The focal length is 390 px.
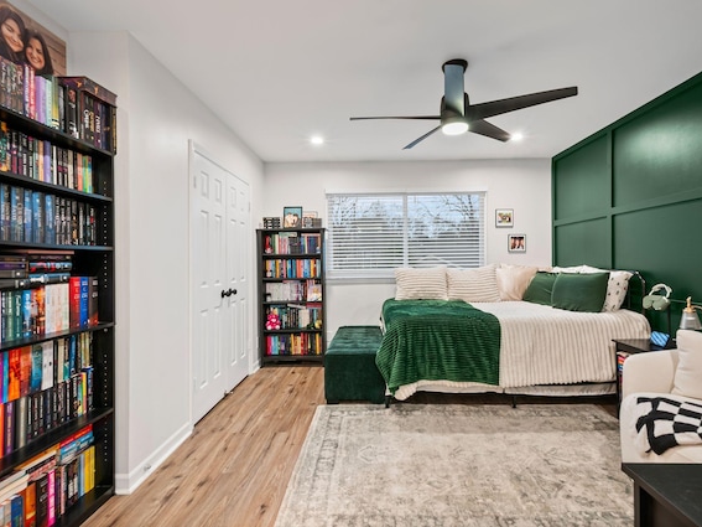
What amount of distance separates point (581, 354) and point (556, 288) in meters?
0.82

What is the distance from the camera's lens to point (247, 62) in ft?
7.95

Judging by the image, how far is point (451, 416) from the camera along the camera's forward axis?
9.81ft

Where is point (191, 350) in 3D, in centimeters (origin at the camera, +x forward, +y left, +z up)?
(270, 113, -61)

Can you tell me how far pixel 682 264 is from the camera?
3.03 meters

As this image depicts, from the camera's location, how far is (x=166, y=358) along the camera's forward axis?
93.3 inches

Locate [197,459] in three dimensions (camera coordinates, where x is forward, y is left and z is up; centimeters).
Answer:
(232, 93, -118)

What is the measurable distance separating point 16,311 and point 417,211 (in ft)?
14.0

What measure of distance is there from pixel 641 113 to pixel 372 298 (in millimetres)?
3220

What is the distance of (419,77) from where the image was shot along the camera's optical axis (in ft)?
8.76

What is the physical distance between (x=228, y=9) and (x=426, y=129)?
2.28 meters

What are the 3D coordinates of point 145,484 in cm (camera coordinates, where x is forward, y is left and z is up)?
(205, 111, -119)

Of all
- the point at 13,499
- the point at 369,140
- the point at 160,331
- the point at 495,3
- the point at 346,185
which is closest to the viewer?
the point at 13,499

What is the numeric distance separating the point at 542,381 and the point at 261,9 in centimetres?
316

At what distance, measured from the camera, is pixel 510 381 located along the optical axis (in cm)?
309

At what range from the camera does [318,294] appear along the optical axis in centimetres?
459

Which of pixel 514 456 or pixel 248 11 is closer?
pixel 248 11

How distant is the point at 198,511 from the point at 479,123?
9.25ft

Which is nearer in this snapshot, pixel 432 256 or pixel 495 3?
pixel 495 3

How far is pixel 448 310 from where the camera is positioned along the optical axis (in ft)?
11.3

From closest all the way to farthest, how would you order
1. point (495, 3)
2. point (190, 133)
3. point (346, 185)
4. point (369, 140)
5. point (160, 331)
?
1. point (495, 3)
2. point (160, 331)
3. point (190, 133)
4. point (369, 140)
5. point (346, 185)

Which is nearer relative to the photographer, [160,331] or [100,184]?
[100,184]

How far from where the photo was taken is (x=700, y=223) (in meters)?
2.86
